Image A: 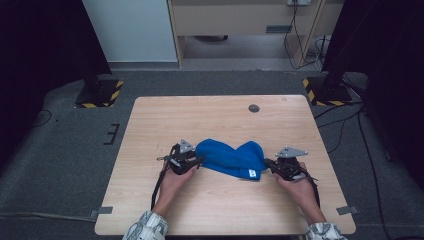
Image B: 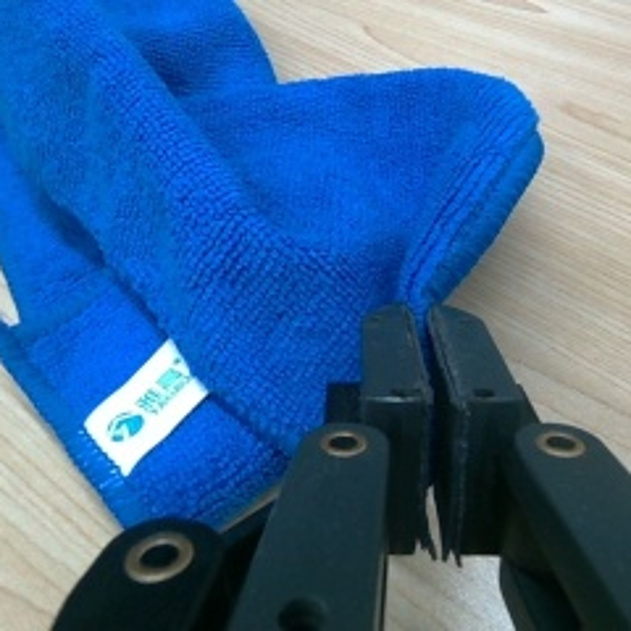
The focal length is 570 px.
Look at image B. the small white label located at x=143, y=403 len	2.8 cm.
